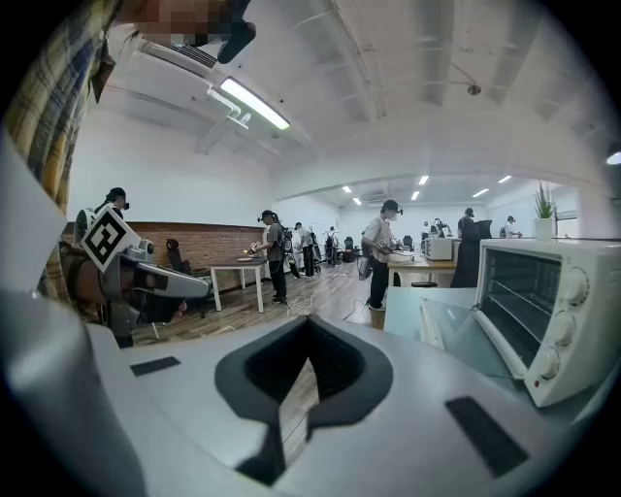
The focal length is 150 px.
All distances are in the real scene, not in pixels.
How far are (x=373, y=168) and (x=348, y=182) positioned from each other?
53.8 cm

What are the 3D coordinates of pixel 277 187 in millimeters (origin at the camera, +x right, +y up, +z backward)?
(-897, 1524, -3580)

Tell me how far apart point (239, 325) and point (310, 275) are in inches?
97.24

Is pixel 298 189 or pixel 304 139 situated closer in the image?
pixel 304 139

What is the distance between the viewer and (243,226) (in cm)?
307.5

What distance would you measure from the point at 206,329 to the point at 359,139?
3.971 metres

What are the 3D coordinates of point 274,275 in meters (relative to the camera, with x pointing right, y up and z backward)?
(-0.579, -0.435, -2.190)

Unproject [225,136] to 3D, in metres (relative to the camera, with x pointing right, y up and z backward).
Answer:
(-1.409, 1.808, -1.859)

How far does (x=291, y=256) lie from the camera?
226.4 centimetres

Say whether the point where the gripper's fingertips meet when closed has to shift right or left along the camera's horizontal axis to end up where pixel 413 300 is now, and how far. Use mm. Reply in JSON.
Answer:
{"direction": "right", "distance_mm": 469}

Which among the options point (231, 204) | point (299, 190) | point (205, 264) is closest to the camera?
point (205, 264)

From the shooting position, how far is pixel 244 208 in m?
3.058

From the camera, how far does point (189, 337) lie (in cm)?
122.7

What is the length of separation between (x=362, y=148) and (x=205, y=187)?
10.141 feet

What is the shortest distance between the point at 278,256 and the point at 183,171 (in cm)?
228.1

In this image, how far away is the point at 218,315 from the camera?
5.828 feet

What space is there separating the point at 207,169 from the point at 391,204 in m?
3.230

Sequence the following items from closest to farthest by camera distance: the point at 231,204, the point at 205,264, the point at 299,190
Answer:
the point at 205,264 < the point at 231,204 < the point at 299,190

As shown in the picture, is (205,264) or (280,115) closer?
(280,115)

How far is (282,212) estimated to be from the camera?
3901 mm

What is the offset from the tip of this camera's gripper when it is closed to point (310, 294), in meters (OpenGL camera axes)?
(-0.009, -0.829, -2.526)

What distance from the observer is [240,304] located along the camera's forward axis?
221.1cm

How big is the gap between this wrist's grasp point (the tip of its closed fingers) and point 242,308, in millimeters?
2428

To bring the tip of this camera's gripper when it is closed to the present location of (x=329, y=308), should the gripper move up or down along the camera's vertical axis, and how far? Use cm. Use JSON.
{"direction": "down", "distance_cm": 85.5}

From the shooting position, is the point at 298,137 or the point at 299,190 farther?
the point at 299,190

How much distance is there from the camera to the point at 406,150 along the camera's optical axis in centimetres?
208.1

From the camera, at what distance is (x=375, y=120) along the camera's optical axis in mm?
2198
